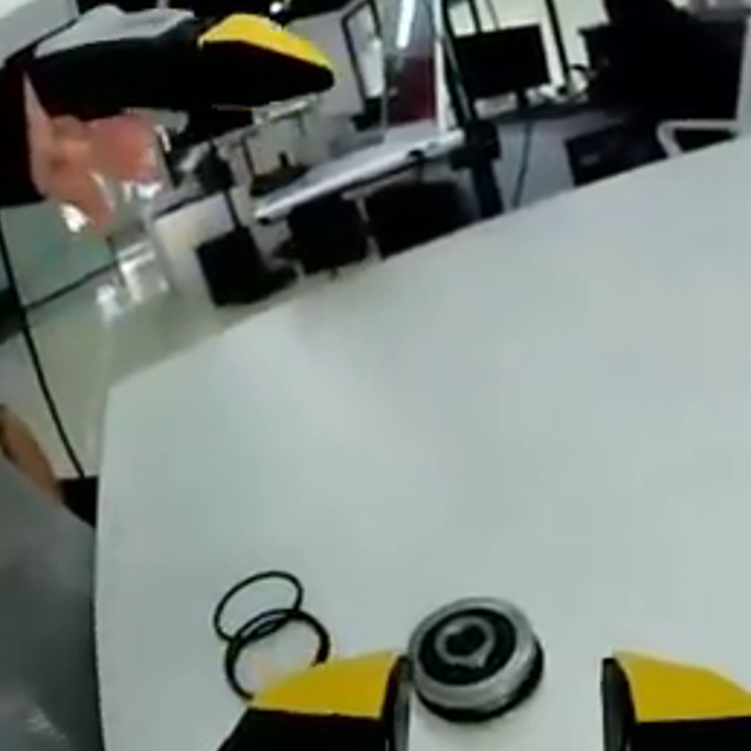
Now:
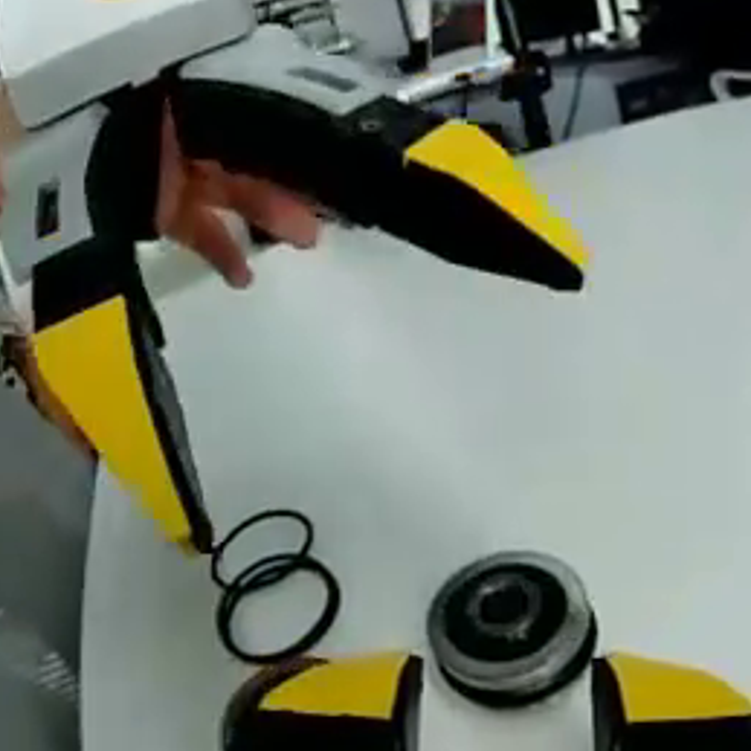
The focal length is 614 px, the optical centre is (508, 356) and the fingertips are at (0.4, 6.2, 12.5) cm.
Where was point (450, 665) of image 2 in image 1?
[424, 688]
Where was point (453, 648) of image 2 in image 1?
[426, 674]
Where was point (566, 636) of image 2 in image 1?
[517, 667]
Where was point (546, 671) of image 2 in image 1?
[502, 692]
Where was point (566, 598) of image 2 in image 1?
[516, 637]
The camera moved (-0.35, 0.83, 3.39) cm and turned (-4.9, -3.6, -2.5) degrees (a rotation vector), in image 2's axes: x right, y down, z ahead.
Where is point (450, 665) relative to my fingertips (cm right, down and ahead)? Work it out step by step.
In image 1: (424, 688)
Lens distortion: too large to triangulate
Depth by eye ≈ 13.6 cm
Right of the camera ≈ -1.4 cm
Down from the camera ≈ 7.5 cm
From the fingertips = (right, down, depth) - fingertips = (-1.4, 7.5, 13.6) - (0.4, 6.2, 12.5) = (-1.8, 1.3, 1.1) cm
Between the fingers? maybe
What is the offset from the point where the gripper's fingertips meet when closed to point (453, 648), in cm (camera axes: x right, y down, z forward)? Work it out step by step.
In image 1: (426, 674)
Lens distortion: too large to triangulate
Depth by eye ≈ 13.8 cm
Right of the camera ≈ -1.3 cm
Down from the camera ≈ 7.1 cm
From the fingertips = (right, down, depth) - fingertips = (-1.3, 7.1, 13.8) - (0.4, 6.2, 12.5) = (-1.7, 0.9, 1.3) cm
Between the fingers? maybe
